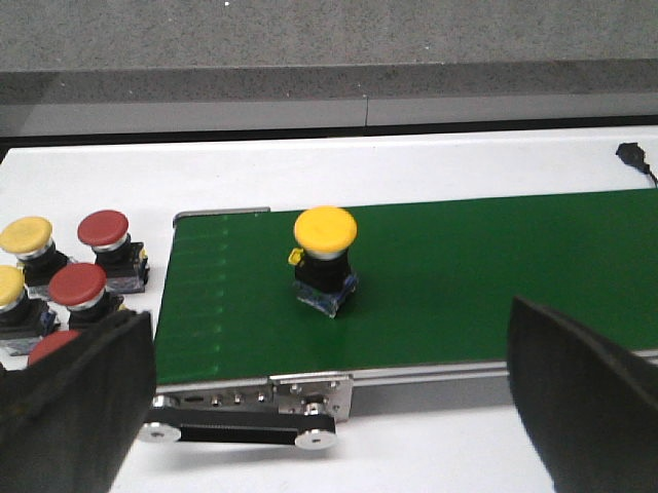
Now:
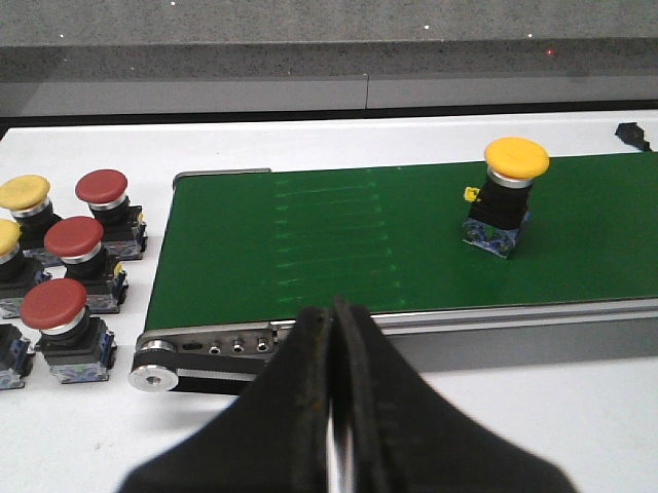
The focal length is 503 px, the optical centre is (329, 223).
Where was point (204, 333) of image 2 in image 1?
[204, 389]
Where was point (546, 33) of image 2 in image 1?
[548, 54]
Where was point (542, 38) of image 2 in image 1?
[544, 60]
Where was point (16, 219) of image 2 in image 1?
[21, 262]
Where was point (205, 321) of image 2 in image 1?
[205, 378]
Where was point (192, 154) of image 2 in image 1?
[193, 177]
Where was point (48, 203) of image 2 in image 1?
[51, 244]
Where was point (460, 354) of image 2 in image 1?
[454, 396]
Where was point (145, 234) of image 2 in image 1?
[147, 266]
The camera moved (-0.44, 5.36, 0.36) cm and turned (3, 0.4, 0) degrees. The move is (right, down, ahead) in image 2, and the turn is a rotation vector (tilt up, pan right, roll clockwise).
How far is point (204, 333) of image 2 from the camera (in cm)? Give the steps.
In image 1: (204, 389)
Lens distortion: small
Without the rotation = (204, 389) rotated by (-3, -0.4, 0) degrees = (198, 419)
Parallax in y = 419 - 333 = 86 px
Pixels from centre = 419 - 223 = 196 px
Depth = (focal length · move down - pixels from centre · move ahead) / parallax = (503 · 5.36 - 196 · 0.36) / 86 = (2696.08 - 70.56) / 86 = 2625.52 / 86 = 30.5 cm
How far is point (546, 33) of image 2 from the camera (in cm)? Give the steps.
In image 1: (548, 54)
Lens distortion: small
Without the rotation = (548, 54) rotated by (-3, -0.4, 0) degrees = (540, 83)
Parallax in y = 83 - 33 = 50 px
Pixels from centre = 83 - 223 = -140 px
Depth = (focal length · move down - pixels from centre · move ahead) / parallax = (503 · 5.36 - (-140) · 0.36) / 50 = (2696.08 - (-50.4)) / 50 = 2746.48 / 50 = 54.9 cm
